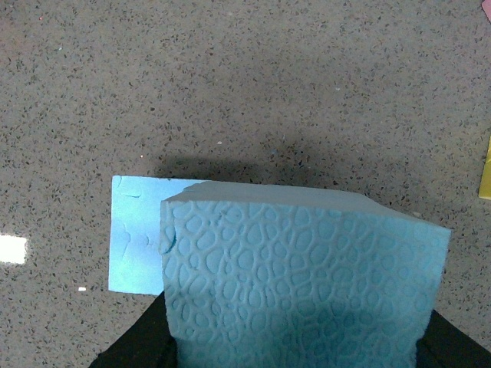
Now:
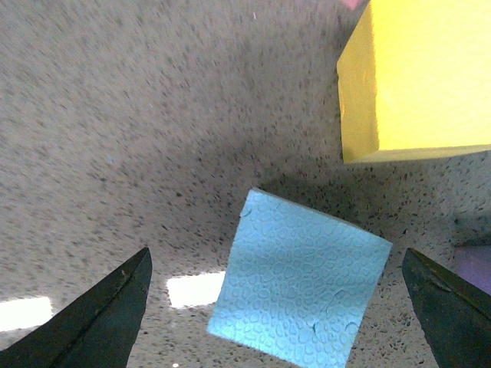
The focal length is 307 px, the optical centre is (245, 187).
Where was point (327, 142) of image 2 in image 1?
[474, 177]
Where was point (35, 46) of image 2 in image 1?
[248, 22]
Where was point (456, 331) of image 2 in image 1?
on the gripper
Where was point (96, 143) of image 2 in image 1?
[278, 119]
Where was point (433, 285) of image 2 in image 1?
on the gripper
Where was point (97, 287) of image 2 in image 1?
on the gripper
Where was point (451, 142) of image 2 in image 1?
out of view
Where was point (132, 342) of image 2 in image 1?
on the gripper
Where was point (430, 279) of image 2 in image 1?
on the gripper
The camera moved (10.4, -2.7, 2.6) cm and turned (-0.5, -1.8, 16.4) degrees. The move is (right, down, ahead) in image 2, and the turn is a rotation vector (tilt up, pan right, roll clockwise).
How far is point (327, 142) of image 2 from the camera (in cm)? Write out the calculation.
In image 1: (474, 177)
Lens distortion: small
Corrected for the turn = (474, 177) rotated by (0.5, 1.8, -16.4) degrees = (477, 107)
Disparity in x = 477 − 327 = 150 px
Pixels from centre = 477 − 245 = 232 px
Depth = (focal length × move right − pixels from centre × move ahead) / disparity = (307 × 10.4 − 232 × 2.6) / 150 = (3192.8 − 603.2) / 150 = 2589.6 / 150 = 17.3 cm
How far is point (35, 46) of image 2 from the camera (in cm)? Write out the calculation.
In image 1: (248, 22)
Lens distortion: small
Corrected for the turn = (248, 22) rotated by (0.5, 1.8, -16.4) degrees = (210, 23)
Disparity in x = 210 − 35 = 175 px
Pixels from centre = 210 − 245 = -35 px
Depth = (focal length × move right − pixels from centre × move ahead) / disparity = (307 × 10.4 − (-35) × 2.6) / 175 = (3192.8 − (-91)) / 175 = 3283.8 / 175 = 18.8 cm
